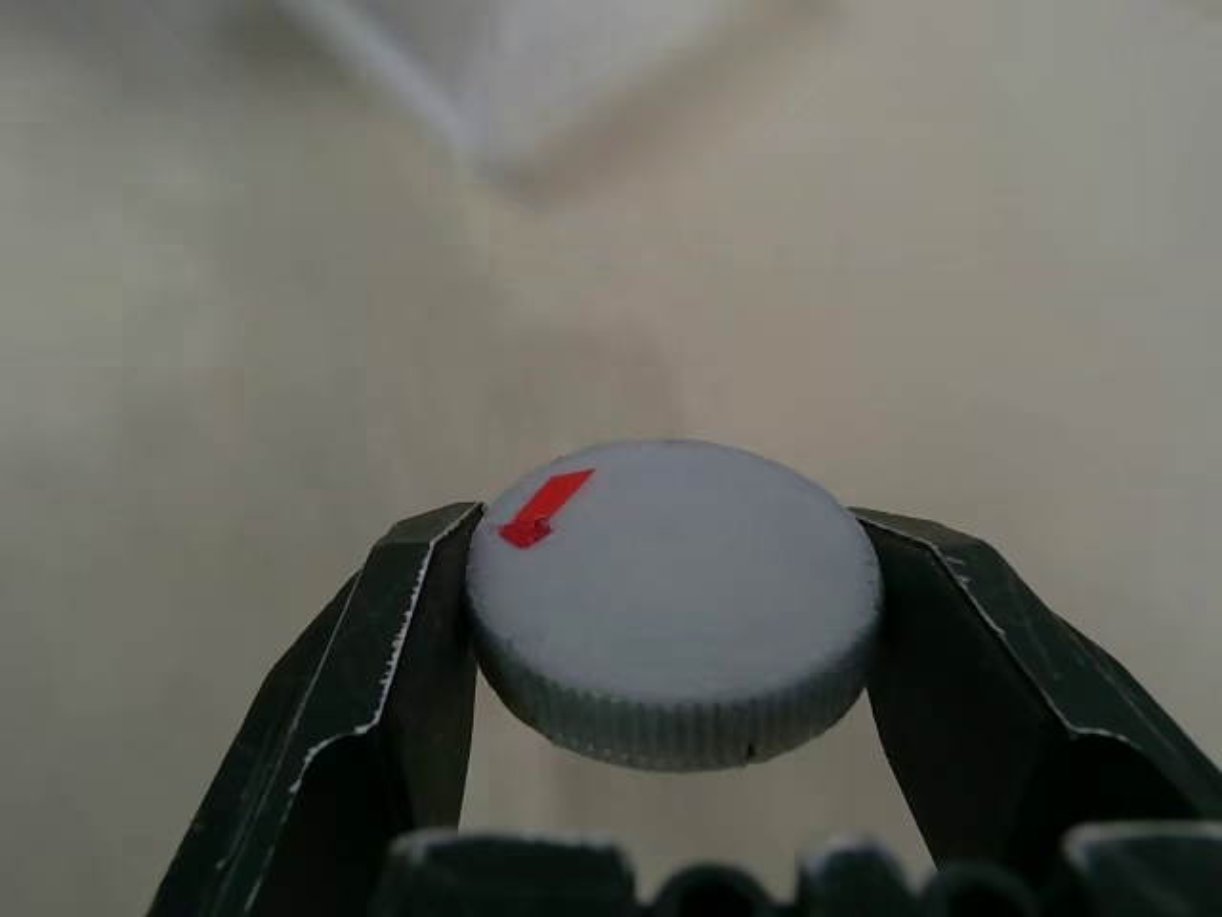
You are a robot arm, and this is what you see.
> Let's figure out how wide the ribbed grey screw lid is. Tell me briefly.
The ribbed grey screw lid measures 4 cm across.
